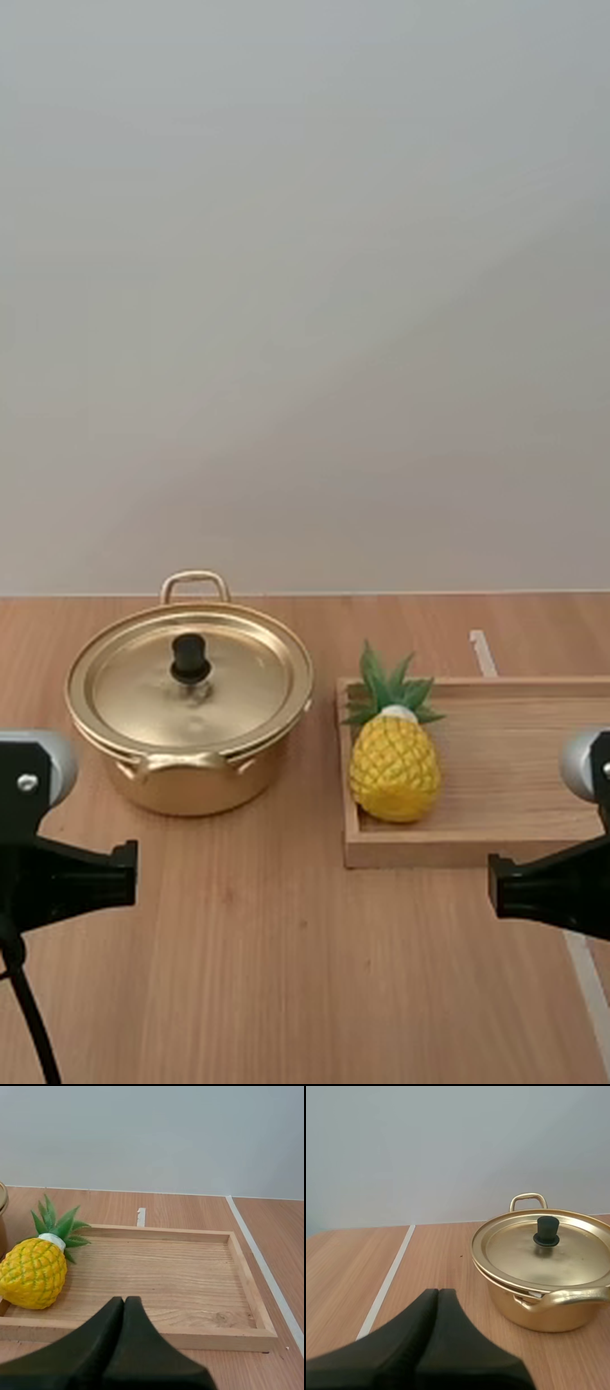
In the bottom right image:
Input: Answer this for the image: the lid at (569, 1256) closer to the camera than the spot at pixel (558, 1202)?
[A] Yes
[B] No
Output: A
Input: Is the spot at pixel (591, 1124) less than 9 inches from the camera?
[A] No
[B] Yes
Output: A
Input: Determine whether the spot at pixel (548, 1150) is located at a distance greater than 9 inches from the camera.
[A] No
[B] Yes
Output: B
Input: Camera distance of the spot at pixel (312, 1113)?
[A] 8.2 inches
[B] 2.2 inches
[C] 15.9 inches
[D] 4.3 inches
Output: C
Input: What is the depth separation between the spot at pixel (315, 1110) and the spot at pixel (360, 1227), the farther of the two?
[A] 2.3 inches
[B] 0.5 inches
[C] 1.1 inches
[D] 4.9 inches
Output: D
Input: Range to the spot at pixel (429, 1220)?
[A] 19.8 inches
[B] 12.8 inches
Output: A
